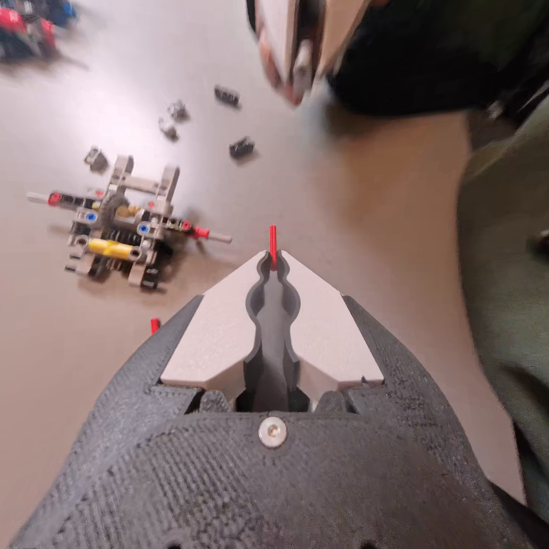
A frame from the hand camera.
* **closest to lens, the red axle seen at 272,237 or the spot at 399,381:** the spot at 399,381
* **depth difference (the spot at 431,31 farther than the spot at 55,92):** 3.6cm
* **camera range to the spot at 218,118:** 21.0cm
* **camera depth of the spot at 546,328:** 13.5cm
* **viewer distance to the spot at 150,491:** 4.2cm
* **depth reading for the spot at 480,123:** 24.5cm
* **direct distance the red axle seen at 272,237–the spot at 399,381:** 11.1cm
